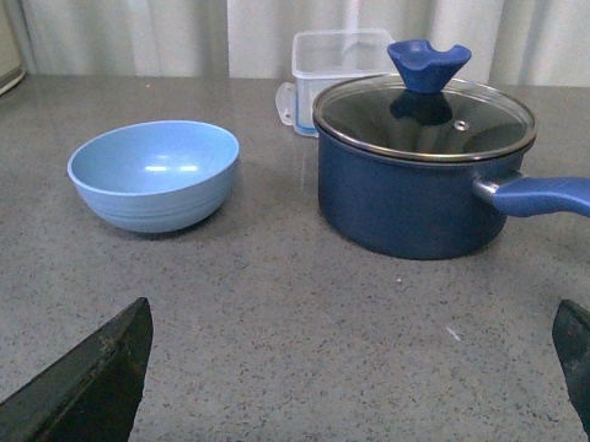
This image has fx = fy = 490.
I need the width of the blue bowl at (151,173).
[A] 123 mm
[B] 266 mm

[A] 123 mm

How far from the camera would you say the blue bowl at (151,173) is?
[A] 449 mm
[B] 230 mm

[A] 449 mm

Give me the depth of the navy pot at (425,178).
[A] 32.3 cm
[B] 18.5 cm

[A] 32.3 cm

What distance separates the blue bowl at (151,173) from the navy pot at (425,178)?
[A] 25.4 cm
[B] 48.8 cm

[A] 25.4 cm

